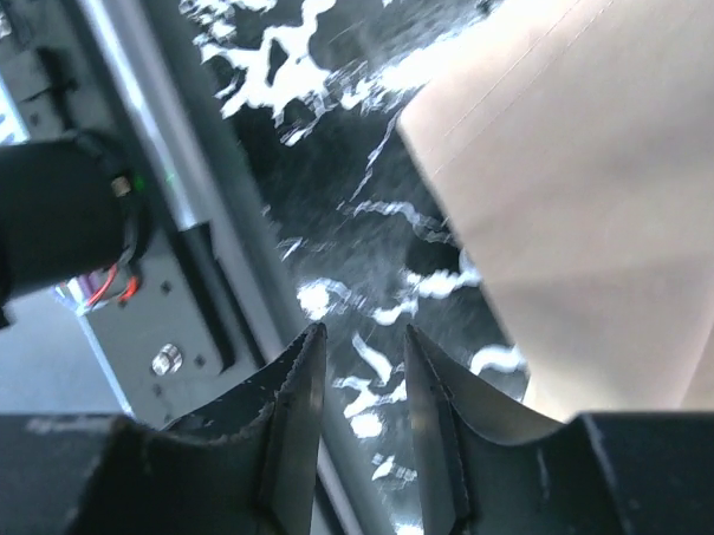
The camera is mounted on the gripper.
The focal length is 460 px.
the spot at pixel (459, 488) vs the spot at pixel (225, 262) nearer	The spot at pixel (459, 488)
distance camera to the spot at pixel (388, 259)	6.9 inches
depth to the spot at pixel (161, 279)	9.0 inches
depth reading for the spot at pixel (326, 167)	6.9 inches
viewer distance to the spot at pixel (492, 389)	3.5 inches
